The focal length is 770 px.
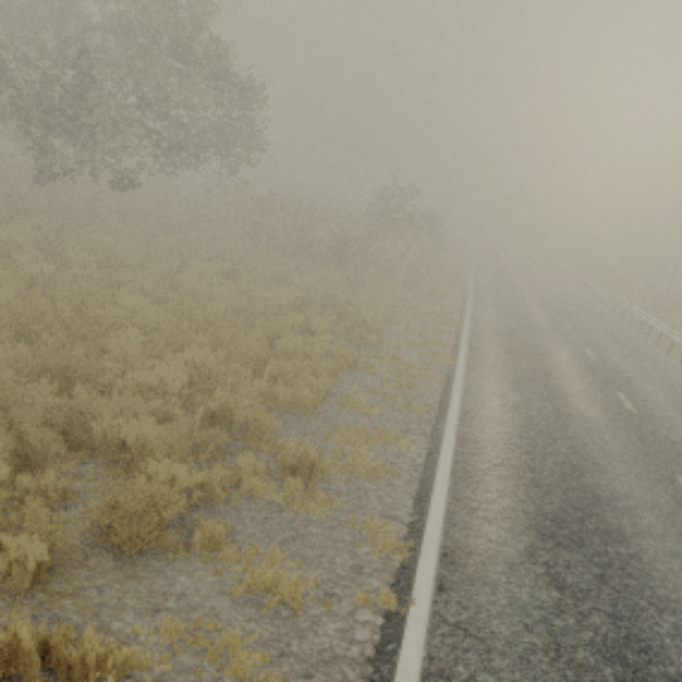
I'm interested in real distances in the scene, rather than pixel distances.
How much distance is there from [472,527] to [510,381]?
8123 mm

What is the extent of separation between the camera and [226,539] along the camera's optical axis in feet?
22.4

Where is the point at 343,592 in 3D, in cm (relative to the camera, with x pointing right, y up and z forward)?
(2, -215, 628)

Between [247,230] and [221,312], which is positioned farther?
[247,230]

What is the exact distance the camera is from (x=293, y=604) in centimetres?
594

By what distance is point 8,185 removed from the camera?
2661 centimetres

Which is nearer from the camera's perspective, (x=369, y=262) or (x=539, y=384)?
(x=539, y=384)

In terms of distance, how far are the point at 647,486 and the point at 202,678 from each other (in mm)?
7579

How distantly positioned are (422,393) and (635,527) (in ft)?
18.7

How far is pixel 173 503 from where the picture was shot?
6768 millimetres

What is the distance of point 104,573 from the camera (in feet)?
19.3

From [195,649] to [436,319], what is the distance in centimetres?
1766

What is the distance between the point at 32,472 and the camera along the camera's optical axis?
7678mm

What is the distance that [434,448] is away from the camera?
10468mm

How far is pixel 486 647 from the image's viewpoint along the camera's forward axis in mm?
5490

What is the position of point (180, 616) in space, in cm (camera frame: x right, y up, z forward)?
(-118, -204, 549)

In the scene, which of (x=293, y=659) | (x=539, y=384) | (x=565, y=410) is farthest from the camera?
(x=539, y=384)

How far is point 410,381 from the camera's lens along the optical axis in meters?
14.0

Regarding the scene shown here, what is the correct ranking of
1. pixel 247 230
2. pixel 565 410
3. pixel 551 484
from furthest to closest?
pixel 247 230 → pixel 565 410 → pixel 551 484

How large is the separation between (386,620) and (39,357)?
221 inches

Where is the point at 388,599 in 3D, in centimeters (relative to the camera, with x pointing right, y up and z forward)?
(39, -213, 601)

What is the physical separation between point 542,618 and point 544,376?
1115cm

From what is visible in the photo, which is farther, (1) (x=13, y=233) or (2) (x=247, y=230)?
(2) (x=247, y=230)
